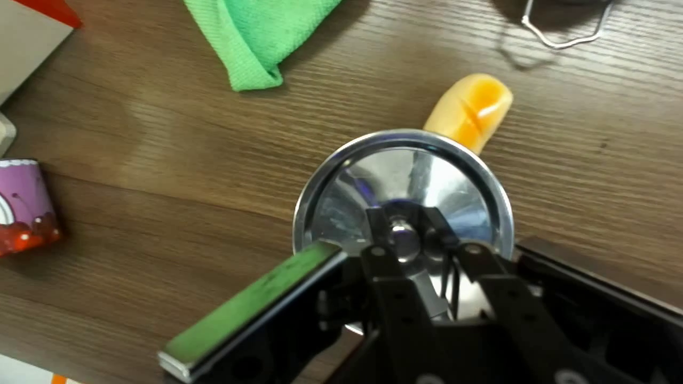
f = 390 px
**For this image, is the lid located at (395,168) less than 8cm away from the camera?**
no

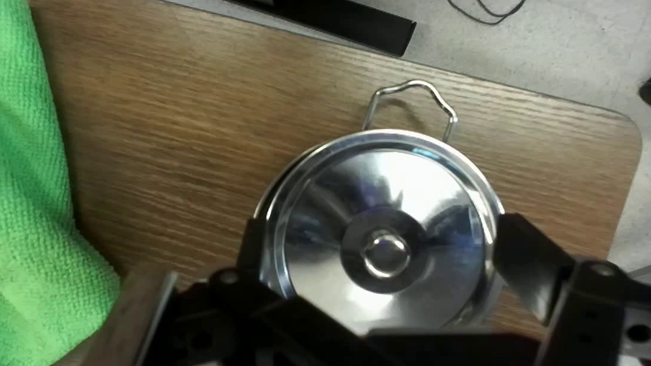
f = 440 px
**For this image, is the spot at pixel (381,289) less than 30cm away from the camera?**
yes

